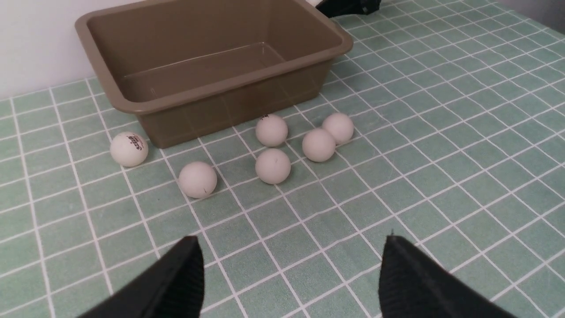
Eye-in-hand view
[request] Can you see whether the spot at (253, 229) or the spot at (416, 157) is farther from the camera?
[reply] The spot at (416, 157).
[request] Need depth of the spot at (120, 178) from the camera. (in centimeters) Roughly is fine.
[reply] 45 cm.
[request] Find which of the spot at (166, 186) and the spot at (549, 163) lies farther from the camera.
[reply] The spot at (549, 163).
[request] Next, the distance between the spot at (284, 221) and the spot at (416, 157). (in centimeters) Roughly is fine.
[reply] 20 cm.
[request] Compute the depth of the spot at (352, 206) in camera coordinates. (in centimeters) Roughly is fine.
[reply] 44 cm.
[request] Estimate how far from the lens the spot at (284, 221) is. (in centimeters) Roughly is fine.
[reply] 42 cm.
[request] how far away is the spot at (549, 163) from the spot at (352, 206)
(in centimeters) Roughly is fine.
[reply] 28 cm.
